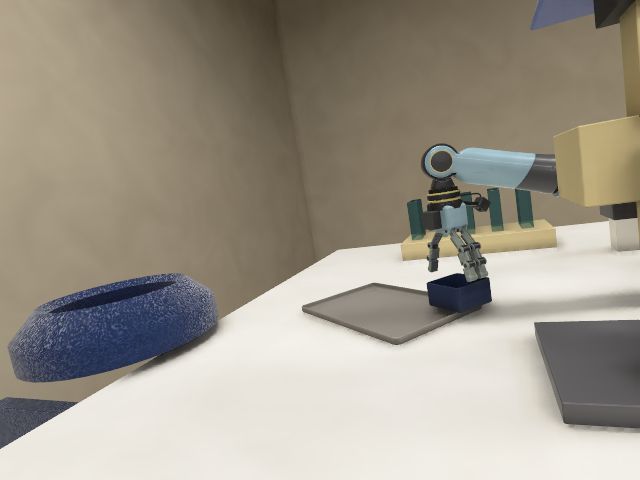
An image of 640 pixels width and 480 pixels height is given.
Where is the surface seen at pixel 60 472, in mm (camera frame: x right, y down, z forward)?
(-320, 287, 492)

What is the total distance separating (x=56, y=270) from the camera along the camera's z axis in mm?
2027

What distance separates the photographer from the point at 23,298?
1871mm

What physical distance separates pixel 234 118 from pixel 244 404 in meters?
3.46

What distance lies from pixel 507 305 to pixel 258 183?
11.059 ft

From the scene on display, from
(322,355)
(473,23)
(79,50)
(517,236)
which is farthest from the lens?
(473,23)

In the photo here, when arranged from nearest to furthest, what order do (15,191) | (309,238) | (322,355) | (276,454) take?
(276,454) → (322,355) → (15,191) → (309,238)

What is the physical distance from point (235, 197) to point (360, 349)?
3.02 metres

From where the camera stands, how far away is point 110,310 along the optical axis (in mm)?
793

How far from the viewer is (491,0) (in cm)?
389.3

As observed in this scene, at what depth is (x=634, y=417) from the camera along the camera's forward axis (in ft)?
1.31

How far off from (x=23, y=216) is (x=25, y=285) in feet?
1.08

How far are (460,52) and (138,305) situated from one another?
4246 millimetres

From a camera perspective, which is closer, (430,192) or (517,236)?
(430,192)

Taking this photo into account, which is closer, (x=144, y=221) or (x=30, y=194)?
(x=30, y=194)

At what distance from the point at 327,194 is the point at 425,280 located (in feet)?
12.53

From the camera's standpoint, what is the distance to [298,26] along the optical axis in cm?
463.8

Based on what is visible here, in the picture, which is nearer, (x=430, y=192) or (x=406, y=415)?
(x=406, y=415)

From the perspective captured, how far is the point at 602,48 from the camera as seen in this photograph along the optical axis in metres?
3.64

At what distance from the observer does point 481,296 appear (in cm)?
78.3

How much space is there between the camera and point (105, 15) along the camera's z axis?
2478 millimetres

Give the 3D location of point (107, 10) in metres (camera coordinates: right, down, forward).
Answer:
(-1.330, -1.436, 2.496)

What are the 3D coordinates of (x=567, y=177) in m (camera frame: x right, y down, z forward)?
(0.320, -0.081, 0.516)
